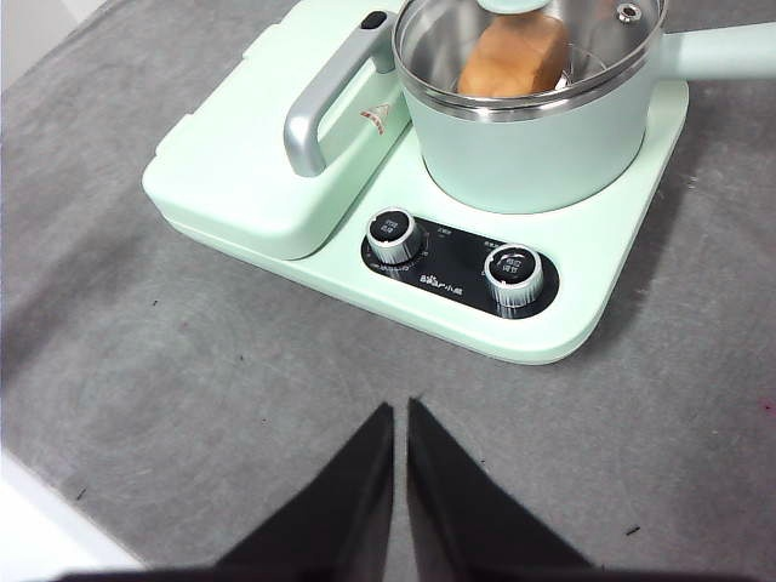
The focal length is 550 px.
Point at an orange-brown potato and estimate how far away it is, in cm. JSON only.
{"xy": [513, 57], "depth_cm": 31.2}
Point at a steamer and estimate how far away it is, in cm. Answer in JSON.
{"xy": [532, 133], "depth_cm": 30.0}
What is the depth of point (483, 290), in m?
0.333
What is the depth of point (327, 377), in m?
0.392
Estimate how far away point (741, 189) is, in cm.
39.2
